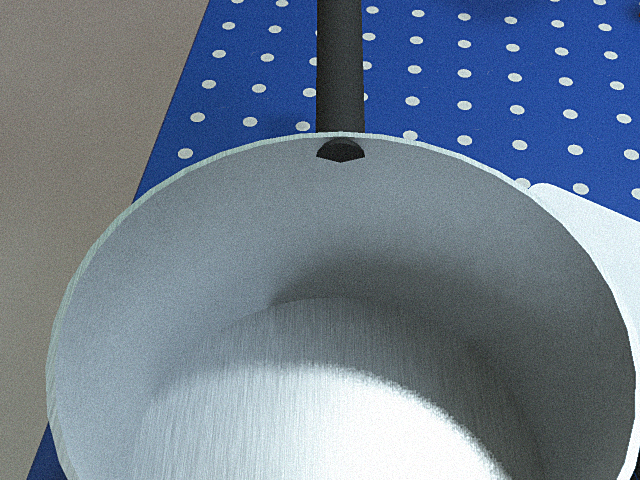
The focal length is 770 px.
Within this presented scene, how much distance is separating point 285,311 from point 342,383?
0.169 ft

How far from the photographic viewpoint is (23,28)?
80.86 inches

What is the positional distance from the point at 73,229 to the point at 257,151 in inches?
53.44

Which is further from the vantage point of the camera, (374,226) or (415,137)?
(415,137)

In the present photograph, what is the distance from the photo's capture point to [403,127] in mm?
506

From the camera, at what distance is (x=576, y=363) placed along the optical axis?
0.310 metres

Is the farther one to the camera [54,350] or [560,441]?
[560,441]

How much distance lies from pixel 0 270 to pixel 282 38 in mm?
1147

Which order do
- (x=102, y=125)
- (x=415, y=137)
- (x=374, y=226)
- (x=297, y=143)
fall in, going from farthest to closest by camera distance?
1. (x=102, y=125)
2. (x=415, y=137)
3. (x=374, y=226)
4. (x=297, y=143)

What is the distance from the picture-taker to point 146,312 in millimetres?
337

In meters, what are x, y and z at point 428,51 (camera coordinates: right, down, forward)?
(0.079, -0.137, 0.560)

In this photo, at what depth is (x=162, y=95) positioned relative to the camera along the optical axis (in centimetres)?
187.8

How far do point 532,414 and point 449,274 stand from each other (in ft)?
0.246

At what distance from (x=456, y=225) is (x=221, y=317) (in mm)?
128

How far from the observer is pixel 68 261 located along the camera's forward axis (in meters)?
1.540

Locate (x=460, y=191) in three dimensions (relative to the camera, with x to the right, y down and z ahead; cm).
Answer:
(6.0, -2.1, 33.1)

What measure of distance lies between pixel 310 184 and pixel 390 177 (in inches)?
1.42

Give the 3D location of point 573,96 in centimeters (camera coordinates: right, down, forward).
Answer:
(17.3, -9.8, 52.8)

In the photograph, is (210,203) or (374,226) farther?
(374,226)

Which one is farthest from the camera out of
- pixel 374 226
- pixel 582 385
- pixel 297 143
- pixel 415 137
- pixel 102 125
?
pixel 102 125

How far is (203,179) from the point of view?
0.321m

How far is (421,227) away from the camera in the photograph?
358 millimetres

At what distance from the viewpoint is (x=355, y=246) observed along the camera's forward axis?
1.244 ft
